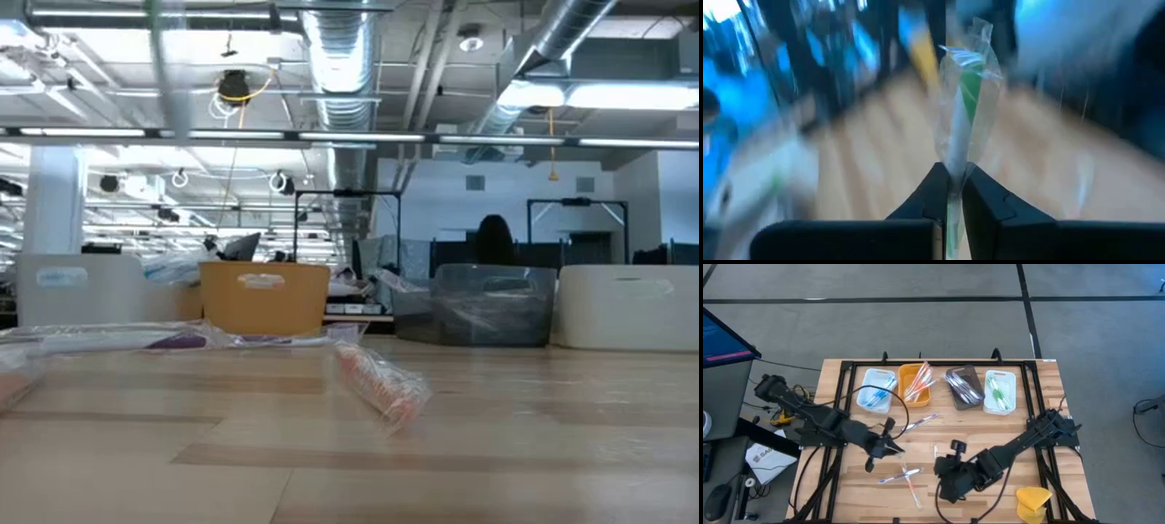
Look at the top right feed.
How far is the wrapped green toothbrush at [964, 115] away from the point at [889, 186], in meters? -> 0.368 m.
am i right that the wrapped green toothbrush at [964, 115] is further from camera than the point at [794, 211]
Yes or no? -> No.
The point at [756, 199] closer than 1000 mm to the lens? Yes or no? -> Yes.
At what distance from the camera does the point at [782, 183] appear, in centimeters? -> 45.4 cm.
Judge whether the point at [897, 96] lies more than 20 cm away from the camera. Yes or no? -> Yes.
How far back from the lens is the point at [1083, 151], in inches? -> 13.1 in.
